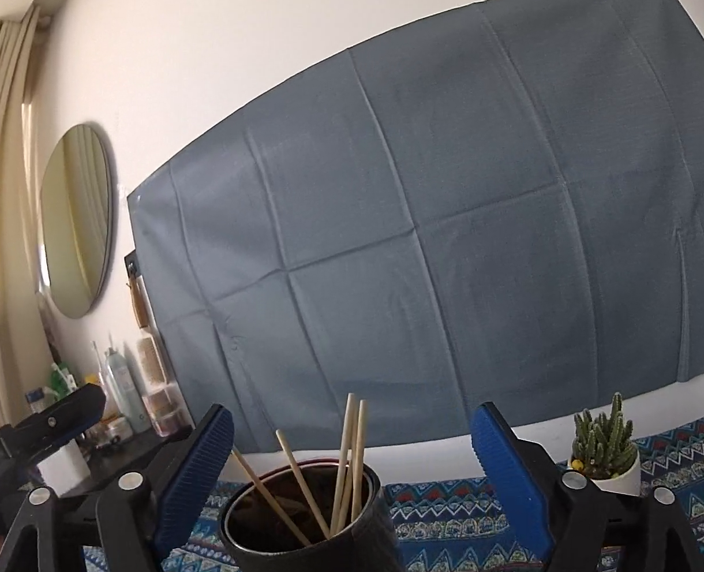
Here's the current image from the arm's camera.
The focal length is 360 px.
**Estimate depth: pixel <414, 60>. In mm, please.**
424 millimetres

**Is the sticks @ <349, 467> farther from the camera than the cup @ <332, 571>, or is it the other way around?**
The sticks

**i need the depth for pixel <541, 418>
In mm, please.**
423 millimetres

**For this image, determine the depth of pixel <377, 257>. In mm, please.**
483 millimetres

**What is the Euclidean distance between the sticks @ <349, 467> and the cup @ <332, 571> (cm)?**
7.5 centimetres

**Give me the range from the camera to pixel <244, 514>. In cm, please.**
19.5 centimetres

